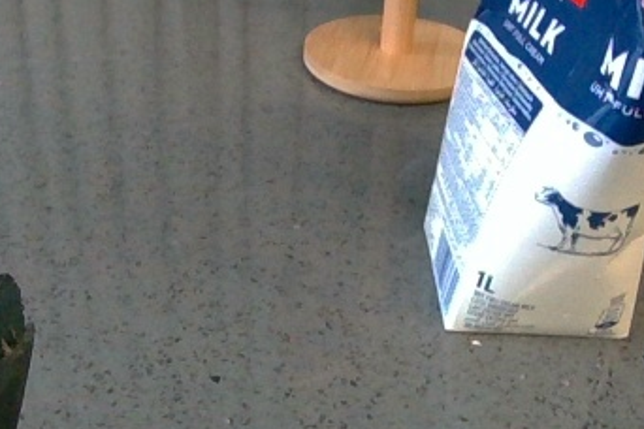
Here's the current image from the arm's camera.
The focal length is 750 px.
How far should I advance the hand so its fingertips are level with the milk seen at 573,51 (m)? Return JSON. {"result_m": 0.142}
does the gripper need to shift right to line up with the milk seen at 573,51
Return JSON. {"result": true}
